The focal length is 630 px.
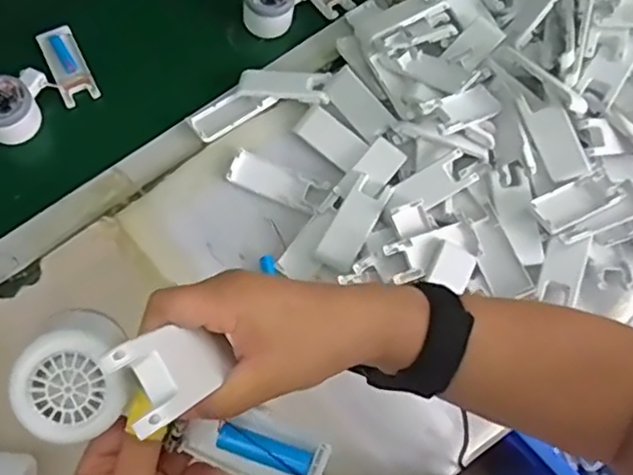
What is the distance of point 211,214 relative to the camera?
0.64 m

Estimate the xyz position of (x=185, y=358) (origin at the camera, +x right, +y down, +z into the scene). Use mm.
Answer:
(-63, 58, 304)

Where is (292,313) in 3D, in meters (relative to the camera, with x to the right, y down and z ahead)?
(-0.012, 0.038, 0.325)

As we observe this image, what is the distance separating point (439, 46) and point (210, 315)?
49.4 centimetres

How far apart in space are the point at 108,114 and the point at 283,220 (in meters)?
0.23

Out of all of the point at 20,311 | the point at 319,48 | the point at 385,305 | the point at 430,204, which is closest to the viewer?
the point at 385,305

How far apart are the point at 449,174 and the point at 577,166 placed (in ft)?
0.42

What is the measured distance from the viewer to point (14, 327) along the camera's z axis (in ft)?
1.92

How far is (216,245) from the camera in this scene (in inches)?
24.64

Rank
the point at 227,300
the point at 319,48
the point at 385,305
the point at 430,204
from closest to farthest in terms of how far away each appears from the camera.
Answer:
1. the point at 227,300
2. the point at 385,305
3. the point at 430,204
4. the point at 319,48

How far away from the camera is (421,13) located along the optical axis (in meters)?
0.69

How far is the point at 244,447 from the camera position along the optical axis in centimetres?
34.0

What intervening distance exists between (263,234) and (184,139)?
0.443ft

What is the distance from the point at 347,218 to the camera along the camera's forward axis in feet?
2.11

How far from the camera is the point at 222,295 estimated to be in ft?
1.04

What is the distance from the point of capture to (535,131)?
0.66m

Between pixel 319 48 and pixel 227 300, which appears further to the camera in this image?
pixel 319 48

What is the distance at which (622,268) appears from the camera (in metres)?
0.66

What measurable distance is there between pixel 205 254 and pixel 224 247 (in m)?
0.02

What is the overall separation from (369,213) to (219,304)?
34.8 cm

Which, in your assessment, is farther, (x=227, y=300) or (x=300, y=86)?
(x=300, y=86)

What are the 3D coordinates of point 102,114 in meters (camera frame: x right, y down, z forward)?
(-0.238, -0.136, 0.682)

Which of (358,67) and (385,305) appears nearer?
(385,305)
